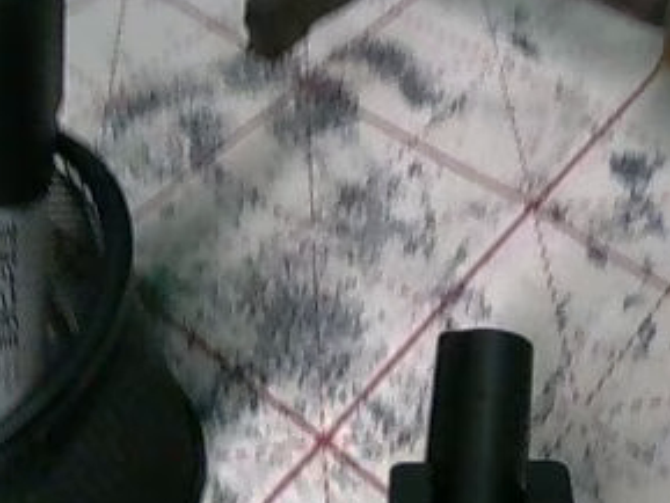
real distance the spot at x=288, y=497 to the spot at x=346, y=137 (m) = 0.12
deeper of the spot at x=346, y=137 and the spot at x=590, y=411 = spot at x=346, y=137
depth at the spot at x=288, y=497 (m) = 0.24
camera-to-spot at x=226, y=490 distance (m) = 0.24
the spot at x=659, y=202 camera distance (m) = 0.28
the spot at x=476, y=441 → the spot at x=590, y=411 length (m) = 0.09
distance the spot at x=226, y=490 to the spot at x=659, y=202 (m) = 0.16
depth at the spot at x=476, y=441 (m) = 0.16
